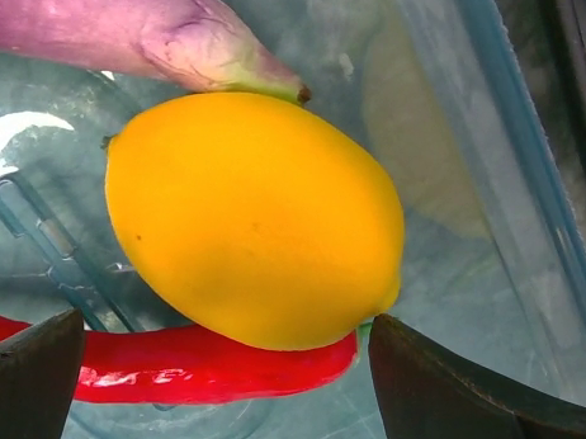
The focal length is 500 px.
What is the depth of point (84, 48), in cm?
12.9
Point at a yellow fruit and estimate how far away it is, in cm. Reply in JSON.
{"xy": [254, 216], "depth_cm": 11.9}
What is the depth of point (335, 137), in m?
0.125
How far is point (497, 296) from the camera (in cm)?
19.3
